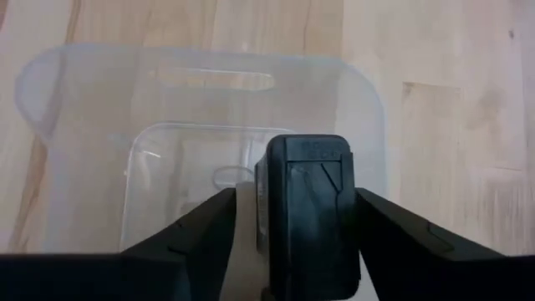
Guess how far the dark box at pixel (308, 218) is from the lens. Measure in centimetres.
around 9.3 cm

